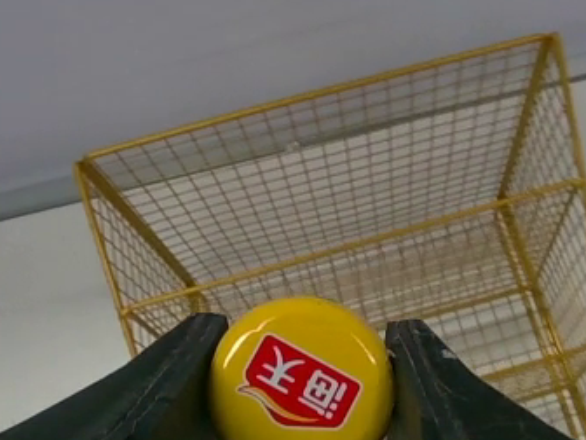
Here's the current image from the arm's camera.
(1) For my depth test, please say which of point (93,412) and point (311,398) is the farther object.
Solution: Point (311,398), it's more distant.
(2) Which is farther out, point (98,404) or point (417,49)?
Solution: Point (417,49) is the more distant one.
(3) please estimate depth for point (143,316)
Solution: I'd say 378 mm.
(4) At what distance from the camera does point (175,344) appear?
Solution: I'd say 120 mm.
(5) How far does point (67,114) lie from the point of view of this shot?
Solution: 579 mm, roughly.
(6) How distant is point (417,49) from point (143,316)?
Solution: Looks like 343 mm.
